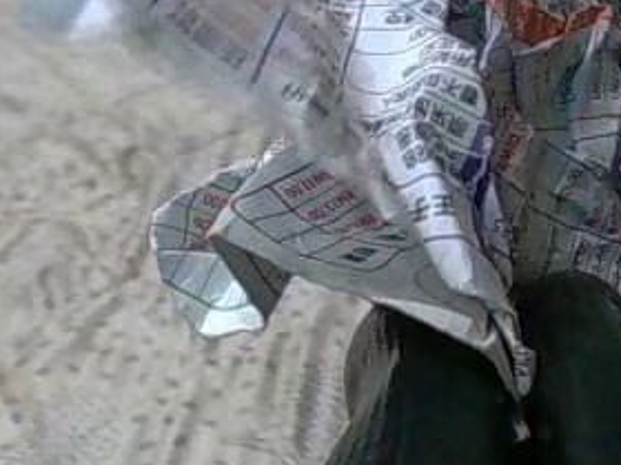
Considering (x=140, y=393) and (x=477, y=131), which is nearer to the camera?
(x=477, y=131)

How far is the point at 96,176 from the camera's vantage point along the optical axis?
0.697 metres

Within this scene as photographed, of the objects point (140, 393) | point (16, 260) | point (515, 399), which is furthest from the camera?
point (16, 260)

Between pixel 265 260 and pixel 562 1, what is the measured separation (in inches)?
2.36

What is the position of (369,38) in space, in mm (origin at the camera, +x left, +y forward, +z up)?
(-6, 95, 20)

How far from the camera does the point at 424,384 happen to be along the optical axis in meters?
0.066

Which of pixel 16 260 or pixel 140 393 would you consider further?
pixel 16 260

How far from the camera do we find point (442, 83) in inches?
3.58

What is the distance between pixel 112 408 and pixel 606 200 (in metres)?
0.454

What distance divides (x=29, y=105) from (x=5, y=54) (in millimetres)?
91

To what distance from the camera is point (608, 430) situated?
63 mm

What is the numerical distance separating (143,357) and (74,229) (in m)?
0.140

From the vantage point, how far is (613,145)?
0.385 ft

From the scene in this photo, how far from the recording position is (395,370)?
68 mm

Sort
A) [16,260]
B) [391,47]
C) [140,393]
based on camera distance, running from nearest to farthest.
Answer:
[391,47]
[140,393]
[16,260]

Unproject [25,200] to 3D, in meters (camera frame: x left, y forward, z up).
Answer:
(0.203, 0.681, 0.022)

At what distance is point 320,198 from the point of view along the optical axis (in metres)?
0.084

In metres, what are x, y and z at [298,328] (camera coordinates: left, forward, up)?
(0.006, 0.561, -0.061)

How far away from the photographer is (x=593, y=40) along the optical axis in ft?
0.393

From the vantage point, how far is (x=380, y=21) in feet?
0.317

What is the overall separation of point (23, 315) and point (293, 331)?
17.3 cm

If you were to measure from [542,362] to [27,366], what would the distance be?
0.527 m
